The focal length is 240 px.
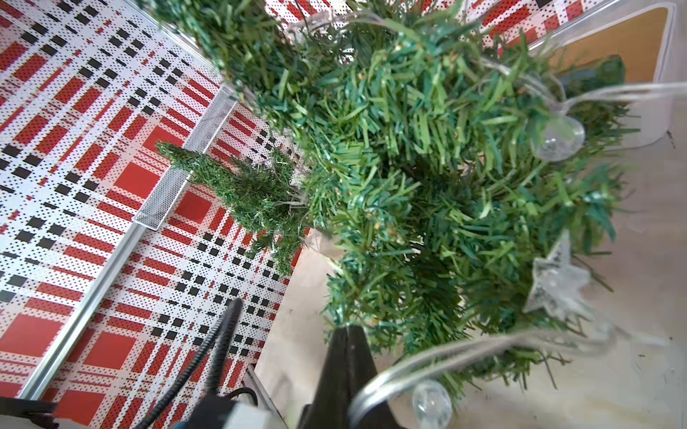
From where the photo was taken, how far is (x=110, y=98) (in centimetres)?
61.9

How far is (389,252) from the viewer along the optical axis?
0.402 ft

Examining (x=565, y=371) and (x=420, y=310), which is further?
(x=565, y=371)

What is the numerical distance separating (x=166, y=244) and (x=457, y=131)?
0.779 metres

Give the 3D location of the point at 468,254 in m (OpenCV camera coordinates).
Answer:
(0.063, 0.021, 0.123)

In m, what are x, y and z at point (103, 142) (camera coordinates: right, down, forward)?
(-0.610, -0.160, 0.602)

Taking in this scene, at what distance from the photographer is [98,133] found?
23.59 inches

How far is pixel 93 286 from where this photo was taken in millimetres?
543

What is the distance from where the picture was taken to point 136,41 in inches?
26.11

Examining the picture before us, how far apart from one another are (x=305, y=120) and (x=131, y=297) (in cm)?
74.0

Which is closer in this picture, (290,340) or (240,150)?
(290,340)

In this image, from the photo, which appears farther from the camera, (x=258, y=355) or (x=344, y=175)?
(x=258, y=355)

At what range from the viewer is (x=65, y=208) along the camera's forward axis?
553 millimetres

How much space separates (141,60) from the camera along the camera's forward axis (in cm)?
66.5

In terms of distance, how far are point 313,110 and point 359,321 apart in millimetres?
109

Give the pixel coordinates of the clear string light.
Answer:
[557, 141]

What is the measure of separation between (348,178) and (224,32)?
0.085 metres

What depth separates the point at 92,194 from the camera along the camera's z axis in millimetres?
581

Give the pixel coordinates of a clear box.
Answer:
(631, 48)
